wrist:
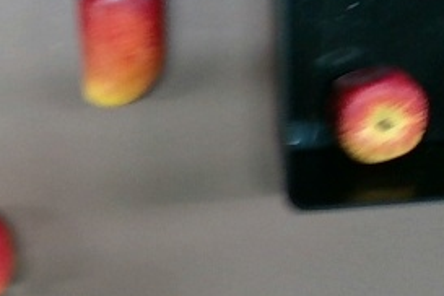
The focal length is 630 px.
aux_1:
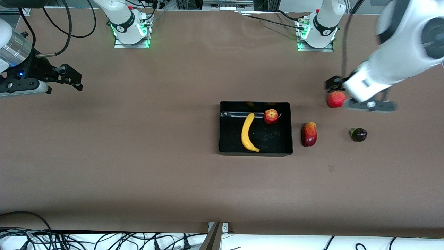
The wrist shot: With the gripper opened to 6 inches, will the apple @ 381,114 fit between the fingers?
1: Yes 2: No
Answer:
1
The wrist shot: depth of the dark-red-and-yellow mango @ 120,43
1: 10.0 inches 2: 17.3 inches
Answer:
2
